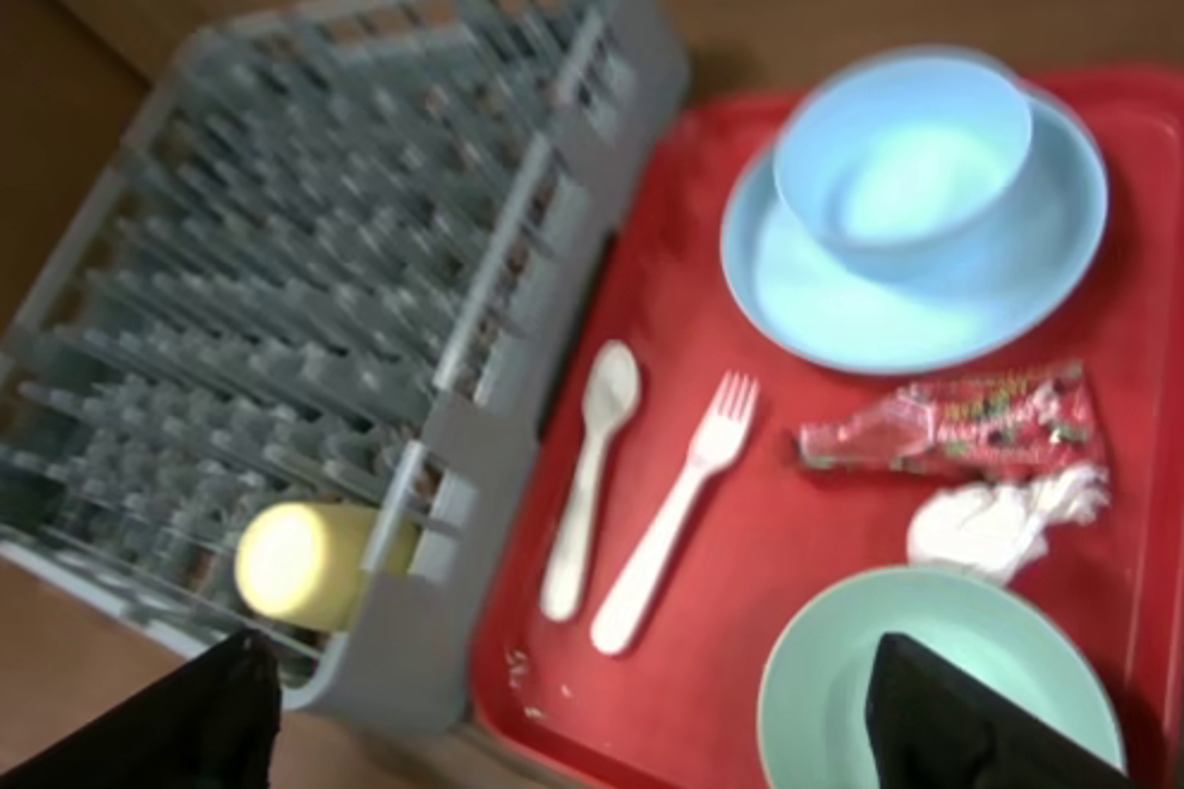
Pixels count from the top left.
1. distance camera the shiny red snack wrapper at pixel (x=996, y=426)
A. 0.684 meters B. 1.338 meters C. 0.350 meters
C
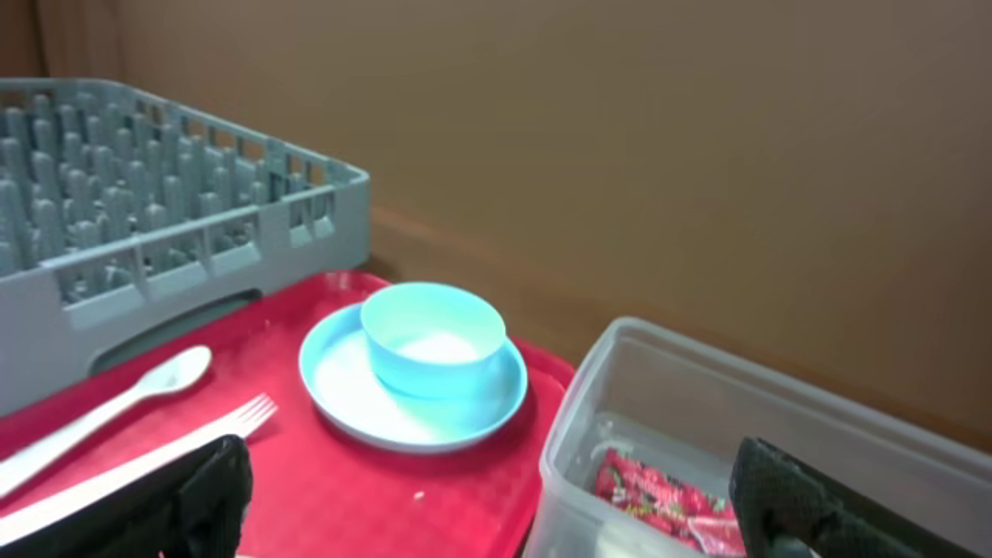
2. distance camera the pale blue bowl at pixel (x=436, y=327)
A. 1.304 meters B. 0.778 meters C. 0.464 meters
C
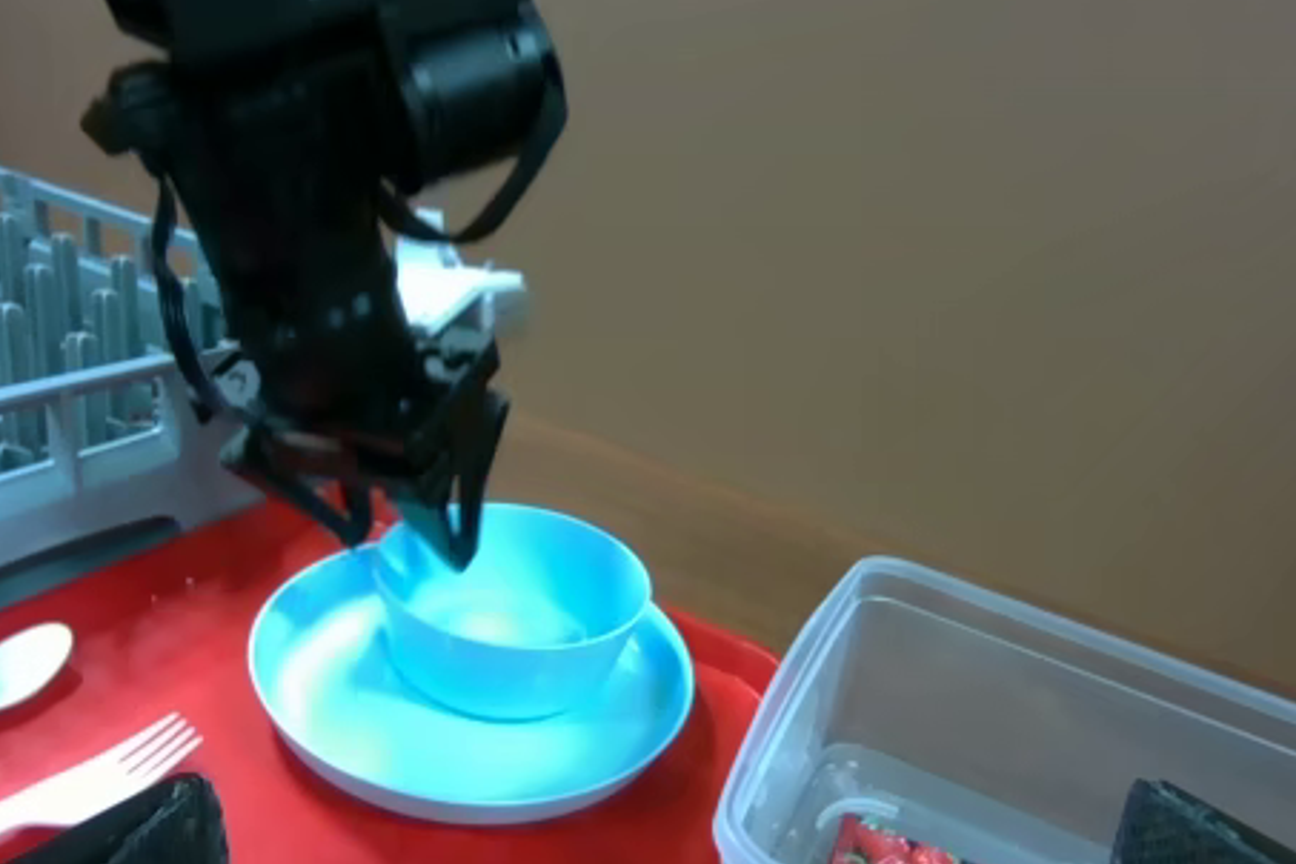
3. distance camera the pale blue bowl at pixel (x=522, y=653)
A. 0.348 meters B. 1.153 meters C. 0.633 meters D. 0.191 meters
A
